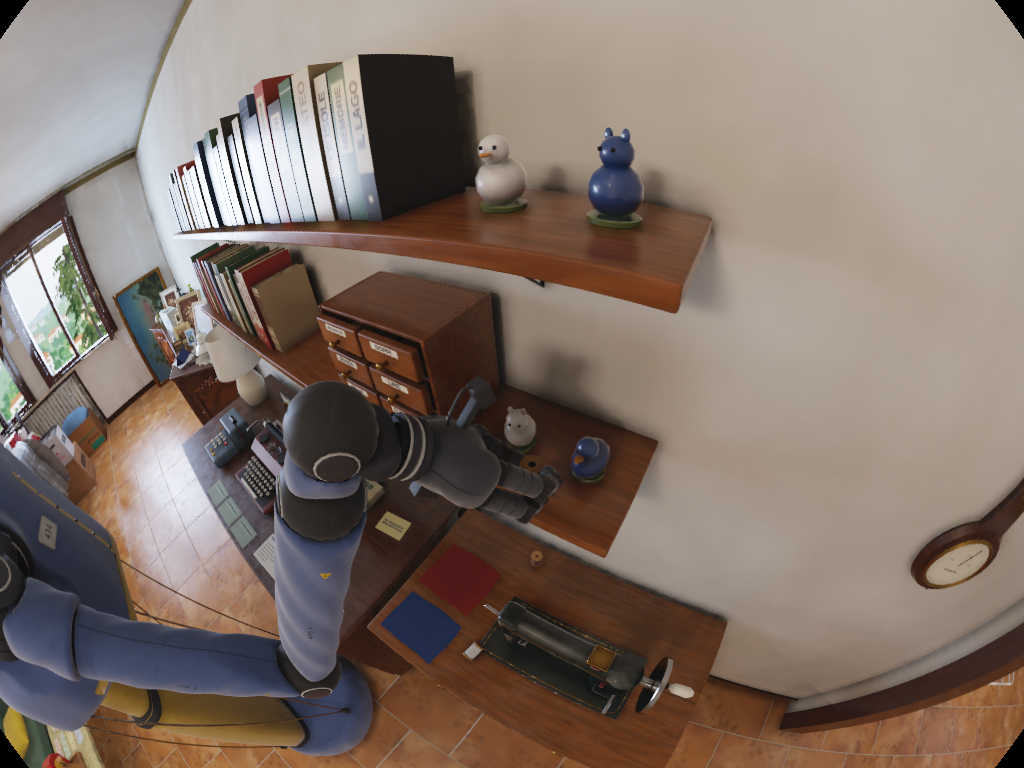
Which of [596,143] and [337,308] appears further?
[337,308]

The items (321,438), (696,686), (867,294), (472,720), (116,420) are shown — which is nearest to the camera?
(321,438)

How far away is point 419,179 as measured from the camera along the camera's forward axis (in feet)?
1.24

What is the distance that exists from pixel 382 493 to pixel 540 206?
1075 mm

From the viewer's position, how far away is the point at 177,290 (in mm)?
2360

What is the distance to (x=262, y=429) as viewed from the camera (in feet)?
4.67

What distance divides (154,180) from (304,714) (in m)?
3.79

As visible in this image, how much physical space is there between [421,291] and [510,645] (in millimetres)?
846

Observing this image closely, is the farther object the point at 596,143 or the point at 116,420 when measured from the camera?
the point at 116,420

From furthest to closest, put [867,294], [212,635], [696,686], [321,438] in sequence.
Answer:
[696,686]
[212,635]
[867,294]
[321,438]

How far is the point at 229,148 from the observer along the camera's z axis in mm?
461

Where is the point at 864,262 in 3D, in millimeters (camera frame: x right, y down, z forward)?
(375, -129, 254)

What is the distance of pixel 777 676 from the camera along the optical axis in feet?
2.72

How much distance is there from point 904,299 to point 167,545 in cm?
338.3

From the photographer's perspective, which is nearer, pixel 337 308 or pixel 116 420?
pixel 337 308

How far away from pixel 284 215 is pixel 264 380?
1.61 metres

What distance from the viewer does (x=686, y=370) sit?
47.1cm

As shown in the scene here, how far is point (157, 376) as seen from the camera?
3011mm

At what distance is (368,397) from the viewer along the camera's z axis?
629 millimetres

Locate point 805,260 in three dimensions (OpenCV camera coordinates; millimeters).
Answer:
(318, -134, 299)

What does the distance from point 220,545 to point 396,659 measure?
59.61 inches

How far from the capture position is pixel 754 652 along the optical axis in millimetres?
805

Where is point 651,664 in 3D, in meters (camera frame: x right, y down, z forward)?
(0.350, 0.705, 0.703)
